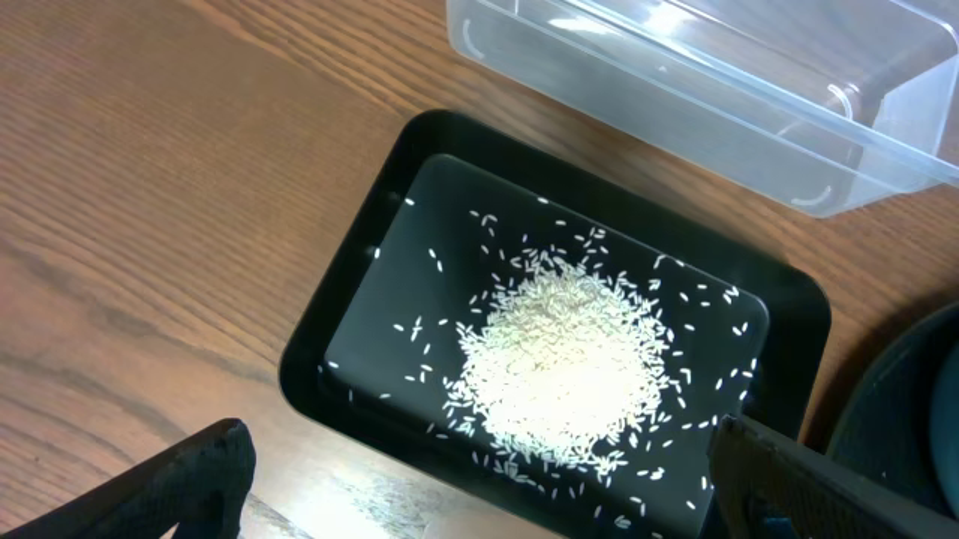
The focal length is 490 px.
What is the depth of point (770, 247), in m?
0.327
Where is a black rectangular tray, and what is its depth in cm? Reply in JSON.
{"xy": [454, 157], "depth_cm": 31.5}
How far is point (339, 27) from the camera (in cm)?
33.3
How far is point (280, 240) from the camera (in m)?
0.302
